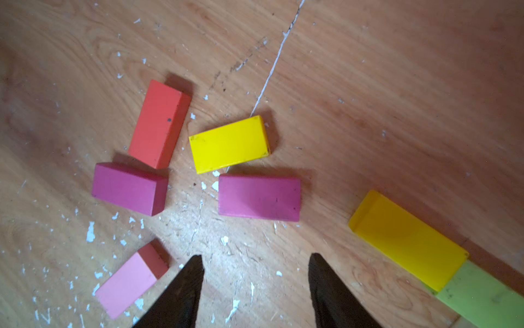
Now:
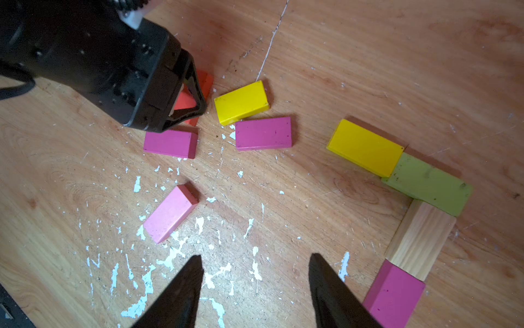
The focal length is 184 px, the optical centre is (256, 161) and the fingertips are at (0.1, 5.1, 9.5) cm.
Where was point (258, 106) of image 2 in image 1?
[253, 156]
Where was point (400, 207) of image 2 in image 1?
[442, 320]
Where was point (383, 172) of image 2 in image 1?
[431, 283]
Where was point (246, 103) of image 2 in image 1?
[236, 148]
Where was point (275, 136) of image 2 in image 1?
[276, 205]
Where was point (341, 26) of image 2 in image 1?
[393, 36]
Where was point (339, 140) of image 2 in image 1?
[370, 224]
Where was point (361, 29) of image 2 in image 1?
[426, 45]
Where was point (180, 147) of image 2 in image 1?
[141, 200]
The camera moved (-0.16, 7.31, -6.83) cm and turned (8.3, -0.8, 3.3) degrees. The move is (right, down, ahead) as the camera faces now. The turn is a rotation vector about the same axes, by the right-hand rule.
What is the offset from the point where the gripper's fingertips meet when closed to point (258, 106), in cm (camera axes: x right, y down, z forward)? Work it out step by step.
Same point in image 1: (253, 156)
Lens distortion: small
Corrected for the turn = (253, 156) rotated by (-8.3, 0.8, -3.3) degrees = (256, 183)
Disparity in y = 183 − 106 = 77 px
Pixels from centre = 183 − 161 = 22 px
Depth = (focal length × move down − pixels from centre × move ahead) ÷ disparity = (184 × 7.31 − 22 × (-6.83)) ÷ 77 = (1345.04 − (-150.26)) ÷ 77 = 1495.3 ÷ 77 = 19.4 cm
Right of the camera ≈ 0.2 cm
Down from the camera ≈ -5.4 cm
Offset = (right, down, depth) − fingertips = (0.2, -5.4, 19.4) − (0.1, 5.1, 9.5) = (0.1, -10.5, 9.9) cm
If I closed now, would that point be between the fingertips? no
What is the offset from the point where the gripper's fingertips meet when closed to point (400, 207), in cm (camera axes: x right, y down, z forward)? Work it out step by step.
Same point in image 1: (442, 320)
Lens distortion: small
Corrected for the turn = (442, 320) rotated by (-8.3, 0.8, -3.3) degrees = (488, 363)
Disparity in y = 363 − 207 = 156 px
Pixels from centre = 363 − 161 = 202 px
Depth = (focal length × move down − pixels from centre × move ahead) ÷ disparity = (184 × 7.31 − 202 × (-6.83)) ÷ 156 = (1345.04 − (-1379.66)) ÷ 156 = 2724.7 ÷ 156 = 17.5 cm
Right of the camera ≈ 13.7 cm
Down from the camera ≈ 4.2 cm
Offset = (right, down, depth) − fingertips = (13.7, 4.2, 17.5) − (0.1, 5.1, 9.5) = (13.6, -0.9, 8.0) cm
If I closed now, would that point be between the fingertips? no
